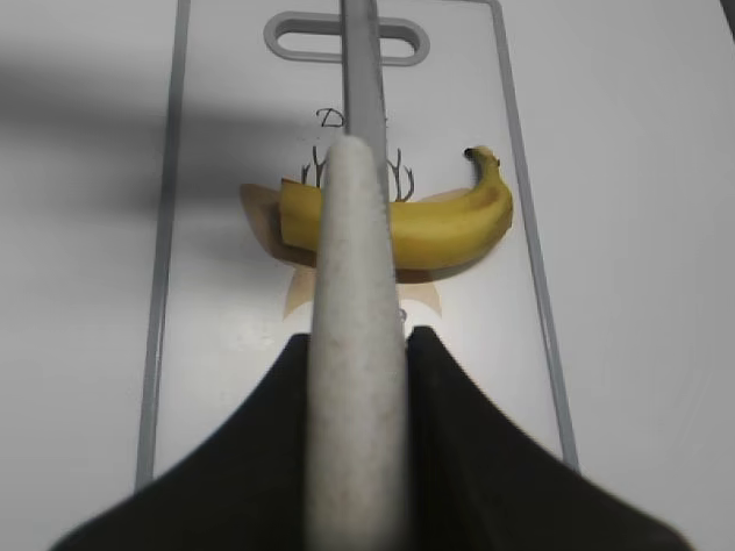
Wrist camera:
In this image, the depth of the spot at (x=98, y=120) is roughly 346 mm.
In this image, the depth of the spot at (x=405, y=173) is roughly 359 mm.
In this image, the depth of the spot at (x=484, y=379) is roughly 323 mm.
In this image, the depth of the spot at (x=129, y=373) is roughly 305 mm.
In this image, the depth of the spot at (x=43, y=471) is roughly 288 mm.
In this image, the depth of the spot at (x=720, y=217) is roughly 376 mm.
